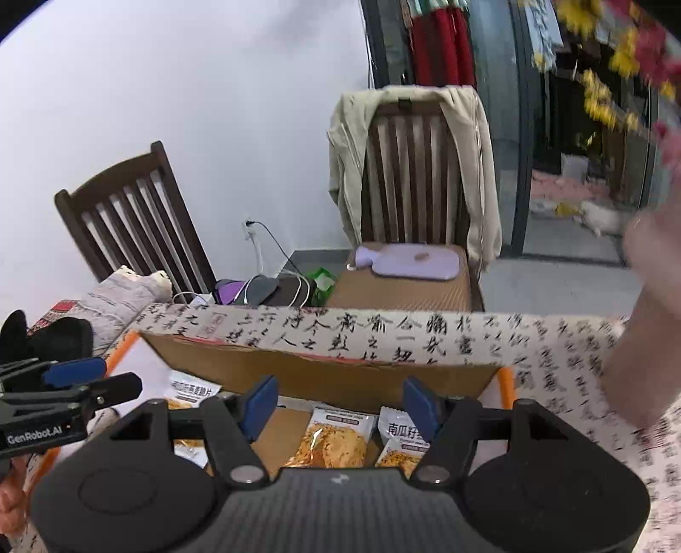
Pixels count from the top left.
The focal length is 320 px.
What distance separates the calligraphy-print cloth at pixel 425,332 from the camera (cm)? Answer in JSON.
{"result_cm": 31.1}
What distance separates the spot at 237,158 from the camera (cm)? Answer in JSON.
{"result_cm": 121.2}
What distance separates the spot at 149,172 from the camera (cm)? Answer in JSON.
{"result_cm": 76.1}
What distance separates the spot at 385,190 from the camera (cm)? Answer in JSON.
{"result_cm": 97.2}
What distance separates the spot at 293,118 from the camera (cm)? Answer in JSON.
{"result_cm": 131.8}
